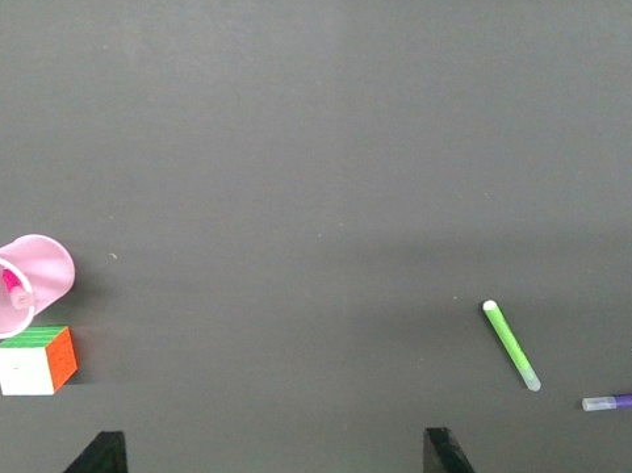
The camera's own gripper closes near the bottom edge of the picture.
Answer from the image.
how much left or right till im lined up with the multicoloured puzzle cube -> Roughly 10.2 inches left for the multicoloured puzzle cube.
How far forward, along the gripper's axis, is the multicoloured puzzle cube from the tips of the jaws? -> Looks like 12.9 inches.
